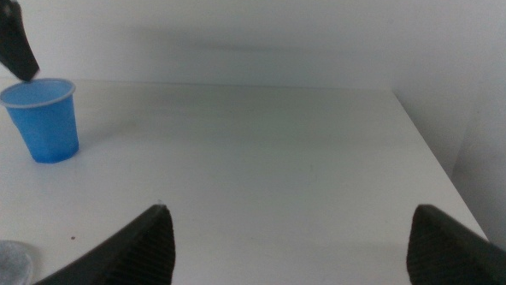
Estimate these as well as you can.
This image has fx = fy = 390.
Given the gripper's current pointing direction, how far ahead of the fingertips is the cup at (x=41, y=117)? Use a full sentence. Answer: The axial distance from the jaws to the cup at (x=41, y=117) is 0.274 m.
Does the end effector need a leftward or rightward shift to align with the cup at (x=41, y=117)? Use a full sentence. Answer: Relative to my fingers, the cup at (x=41, y=117) is on my left.
